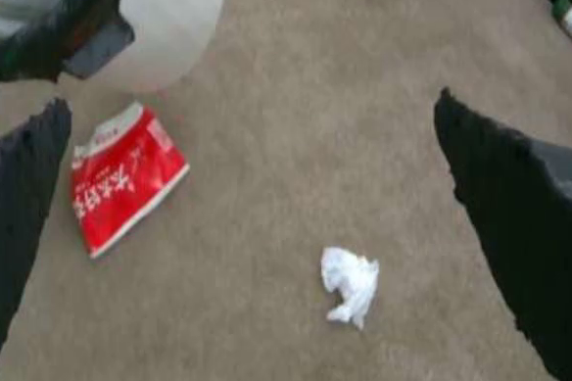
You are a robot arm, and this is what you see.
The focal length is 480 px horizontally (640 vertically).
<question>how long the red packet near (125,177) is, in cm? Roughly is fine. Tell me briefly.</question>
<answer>I'd say 15 cm.</answer>
